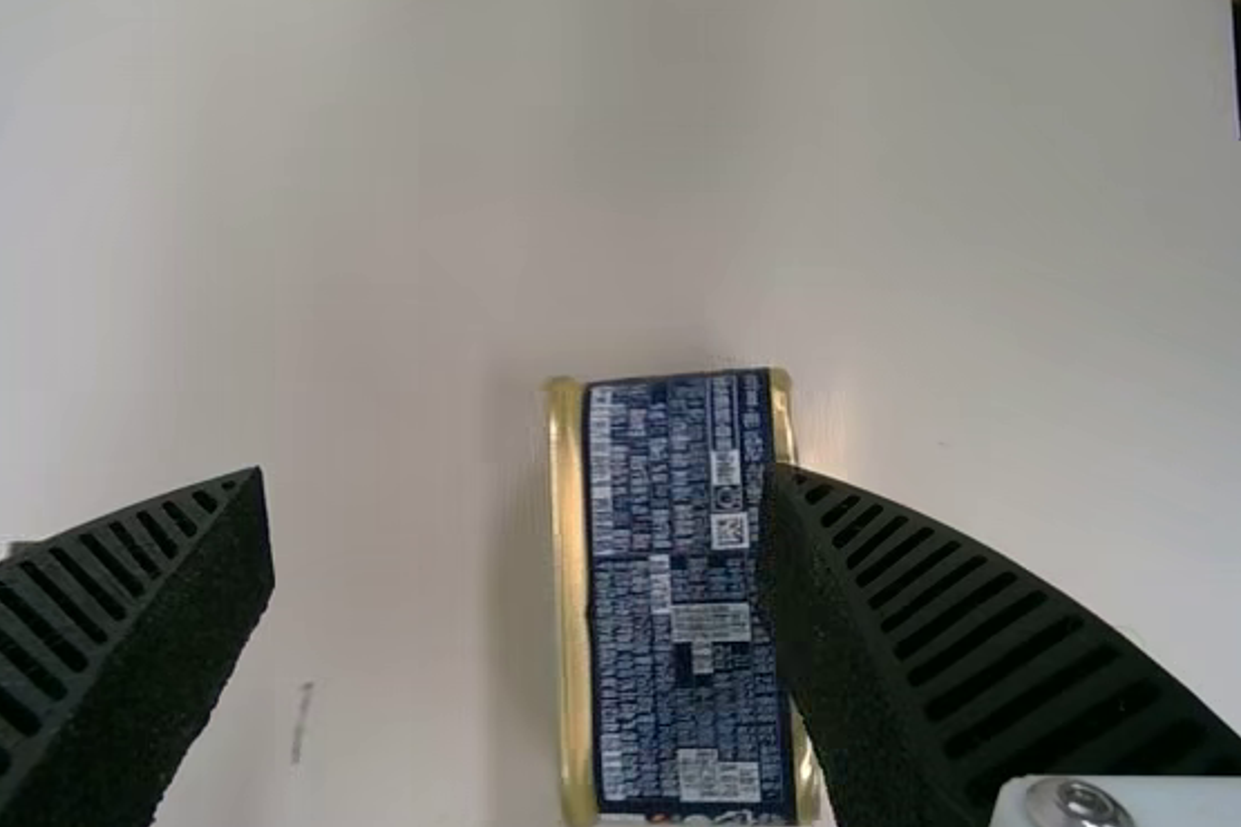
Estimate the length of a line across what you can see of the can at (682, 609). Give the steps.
True span ≈ 10.1 cm
Opposite edges: (673, 376), (691, 821)
Apparent span = √((691 − 673)² + (821 − 376)²) = 445 px
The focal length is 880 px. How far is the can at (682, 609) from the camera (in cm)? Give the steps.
Depth = focal length × true span ÷ apparent span = 880 × 10.1 ÷ 445 = 20.0 cm
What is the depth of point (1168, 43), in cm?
22.4
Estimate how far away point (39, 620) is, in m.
0.095
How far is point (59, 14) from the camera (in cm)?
32.3
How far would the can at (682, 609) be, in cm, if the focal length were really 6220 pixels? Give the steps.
Depth = focal length × true span ÷ apparent span = 6220 × 10.1 ÷ 445 = 141.2 cm
